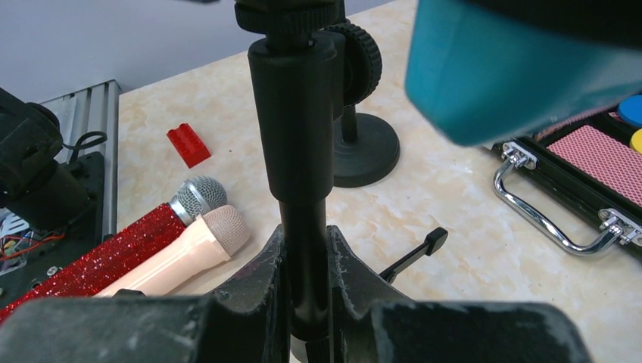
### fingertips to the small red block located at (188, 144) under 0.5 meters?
Yes.

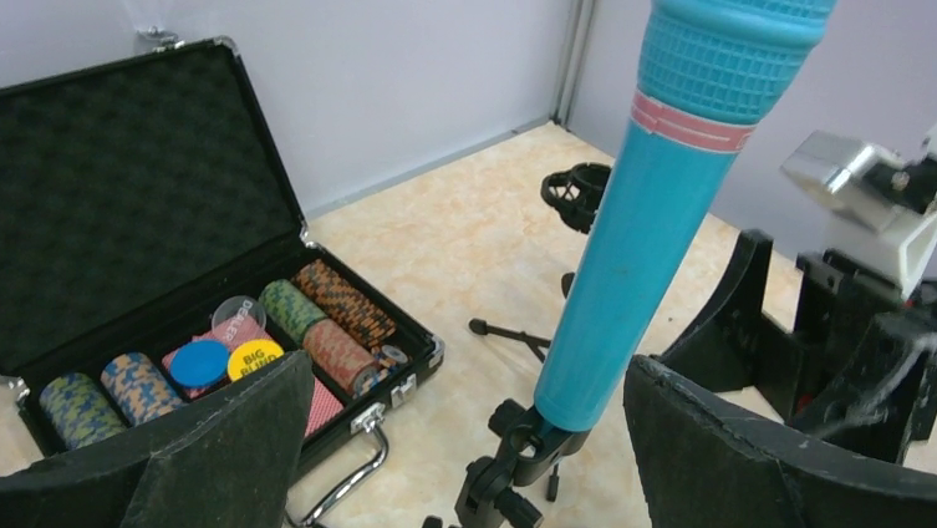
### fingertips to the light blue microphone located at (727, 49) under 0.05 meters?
No.

